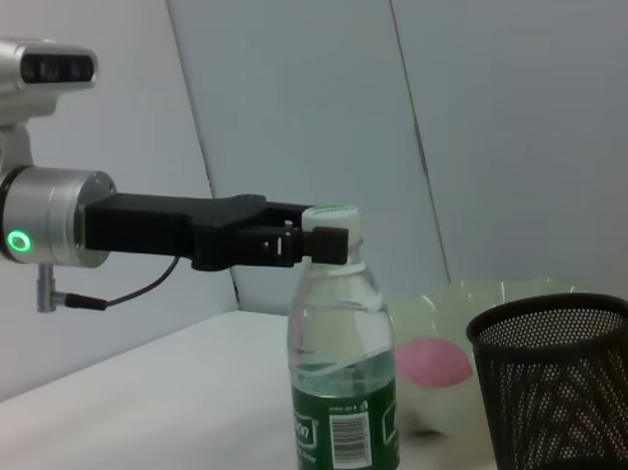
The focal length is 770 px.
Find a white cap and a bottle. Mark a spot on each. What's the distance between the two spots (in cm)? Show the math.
White cap: pixel (336, 217), depth ≈ 42.8 cm
Bottle: pixel (339, 325), depth ≈ 42.6 cm
Offset across the image ≈ 6.0 cm
Depth offset = 42.8 - 42.6 = 0.2 cm
Total distance = sqrt(offset across the image^2 + depth offset^2) = sqrt(6.0^2 + 0.2^2) = 6.0 cm
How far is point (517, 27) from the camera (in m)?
0.587
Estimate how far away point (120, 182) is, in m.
0.943
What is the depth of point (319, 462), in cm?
41.7
